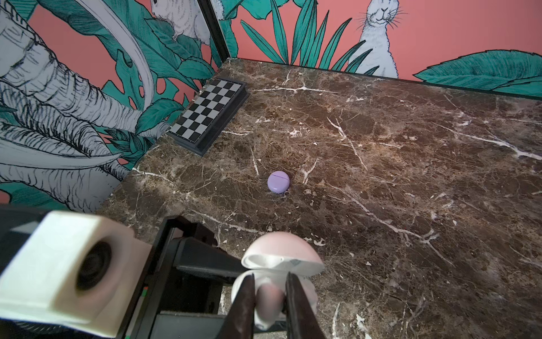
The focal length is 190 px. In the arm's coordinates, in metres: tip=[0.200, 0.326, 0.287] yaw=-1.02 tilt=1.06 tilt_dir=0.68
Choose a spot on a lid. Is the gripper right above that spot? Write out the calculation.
Lid: at (279, 251)
Going straight down, the gripper lands at: (303, 299)
Offset right in the picture ≈ 0.006 m, ignoring height (the point only appears left of the landing spot because of the viewpoint)
Offset up in the picture ≈ 0.016 m
Picture right, in the arm's axes = (cos(yaw), sin(yaw)) = (cos(-1.02), sin(-1.02)) = (0.523, -0.852)
Picture up, in the arm's axes = (-sin(yaw), cos(yaw)) = (0.852, 0.523)
Move = offset right × picture right + offset up × picture up = 0.006 × (0.523, -0.852) + 0.016 × (0.852, 0.523) = (0.017, 0.003) m
Goal = tip + move = (0.200, 0.326) + (0.017, 0.003) = (0.217, 0.329) m
Distance to move = √(0.017² + 0.003²) = 0.017 m
Lined up (within 0.02 m)? 0.017 < 0.02, so yes
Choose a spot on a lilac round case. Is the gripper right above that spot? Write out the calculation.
Lilac round case: at (279, 179)
Going straight down, the gripper lands at: (303, 299)
Offset right in the picture ≈ -0.028 m
Offset up in the picture ≈ 0.211 m
Picture right, in the arm's axes = (cos(yaw), sin(yaw)) = (cos(-1.02), sin(-1.02)) = (0.523, -0.852)
Picture up, in the arm's axes = (-sin(yaw), cos(yaw)) = (0.852, 0.523)
Move = offset right × picture right + offset up × picture up = -0.028 × (0.523, -0.852) + 0.211 × (0.852, 0.523) = (0.165, 0.134) m
Goal = tip + move = (0.200, 0.326) + (0.165, 0.134) = (0.365, 0.460) m
Distance to move = √(0.165² + 0.134²) = 0.213 m
Lined up (within 0.02 m)? 0.213 ≥ 0.02, so no
